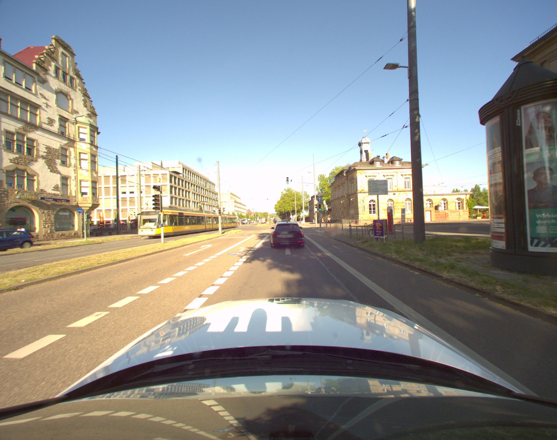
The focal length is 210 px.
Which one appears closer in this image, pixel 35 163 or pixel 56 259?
pixel 56 259

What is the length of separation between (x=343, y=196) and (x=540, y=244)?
135 feet

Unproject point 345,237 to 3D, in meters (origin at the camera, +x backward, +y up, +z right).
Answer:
(-14.88, -1.33, 4.53)

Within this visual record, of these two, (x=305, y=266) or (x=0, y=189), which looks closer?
(x=305, y=266)

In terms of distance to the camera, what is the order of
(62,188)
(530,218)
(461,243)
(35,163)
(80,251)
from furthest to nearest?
(62,188) > (35,163) > (80,251) > (461,243) > (530,218)

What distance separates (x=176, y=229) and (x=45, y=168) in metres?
16.2

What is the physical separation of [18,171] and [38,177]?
4.93 feet

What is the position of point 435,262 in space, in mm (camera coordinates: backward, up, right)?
(-6051, -1247, 4457)

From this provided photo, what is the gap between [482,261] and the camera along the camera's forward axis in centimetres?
624

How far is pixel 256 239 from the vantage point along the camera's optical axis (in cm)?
1654

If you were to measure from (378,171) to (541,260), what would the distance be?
36950mm

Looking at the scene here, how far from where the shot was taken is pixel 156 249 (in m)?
10.5

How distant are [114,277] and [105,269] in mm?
1491

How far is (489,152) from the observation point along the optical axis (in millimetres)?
5639

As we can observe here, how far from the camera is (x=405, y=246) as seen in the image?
29.2 ft

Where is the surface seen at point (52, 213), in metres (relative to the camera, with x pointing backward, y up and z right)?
(-24.20, 0.57, -26.63)

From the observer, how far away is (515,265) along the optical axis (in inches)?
199

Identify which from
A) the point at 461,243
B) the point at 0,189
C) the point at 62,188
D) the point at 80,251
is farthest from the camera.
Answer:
the point at 62,188

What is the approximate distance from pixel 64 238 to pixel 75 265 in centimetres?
2715

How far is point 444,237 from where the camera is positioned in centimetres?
1093

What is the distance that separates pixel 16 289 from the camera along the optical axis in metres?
4.75

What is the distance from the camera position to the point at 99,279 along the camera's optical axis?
18.4 ft

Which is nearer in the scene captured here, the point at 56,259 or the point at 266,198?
the point at 56,259
